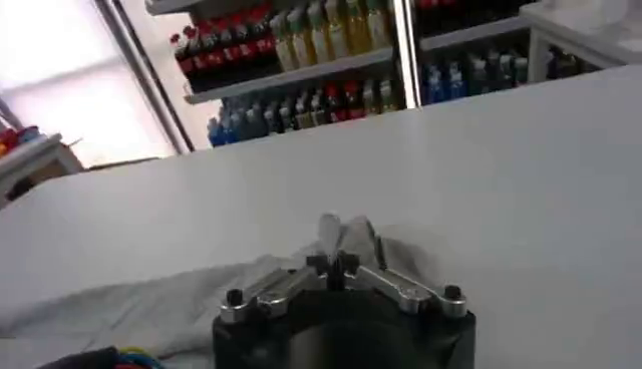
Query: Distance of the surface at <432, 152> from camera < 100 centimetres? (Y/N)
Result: Y.
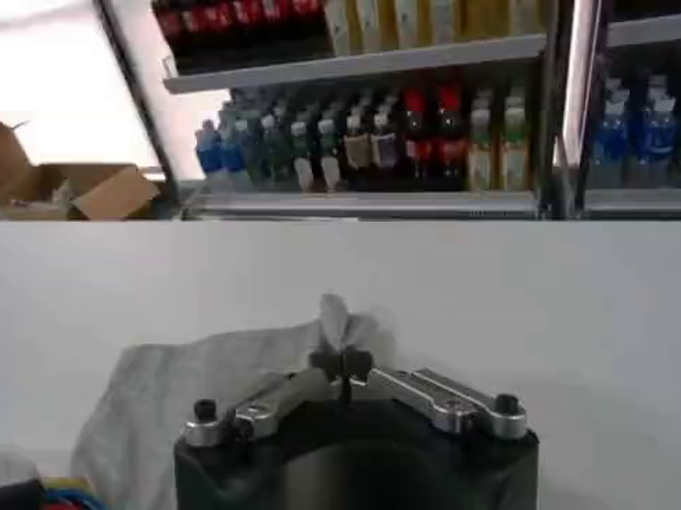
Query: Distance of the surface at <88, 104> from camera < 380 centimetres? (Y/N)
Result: Y.
